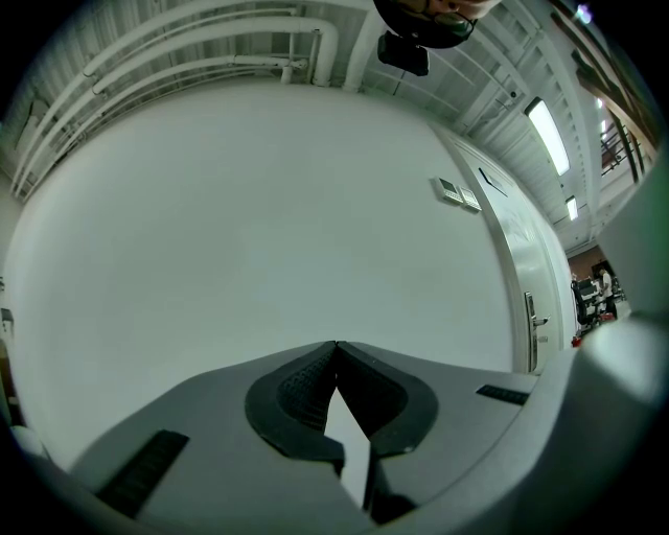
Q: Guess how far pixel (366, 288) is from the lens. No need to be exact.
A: 10 in
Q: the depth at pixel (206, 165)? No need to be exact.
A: 11 in
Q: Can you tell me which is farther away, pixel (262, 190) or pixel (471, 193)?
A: pixel (471, 193)
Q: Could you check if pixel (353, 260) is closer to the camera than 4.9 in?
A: no
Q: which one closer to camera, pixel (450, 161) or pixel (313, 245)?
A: pixel (313, 245)
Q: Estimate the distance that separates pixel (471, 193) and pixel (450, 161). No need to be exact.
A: 8 in
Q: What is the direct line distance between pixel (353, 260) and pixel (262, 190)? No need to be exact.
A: 9 in
